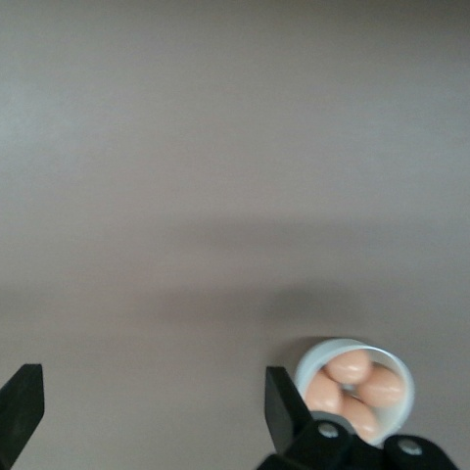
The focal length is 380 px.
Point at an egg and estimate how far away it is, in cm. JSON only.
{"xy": [322, 397], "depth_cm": 39.1}
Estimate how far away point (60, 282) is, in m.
0.406
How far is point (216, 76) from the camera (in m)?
0.379
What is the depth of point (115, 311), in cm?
41.4
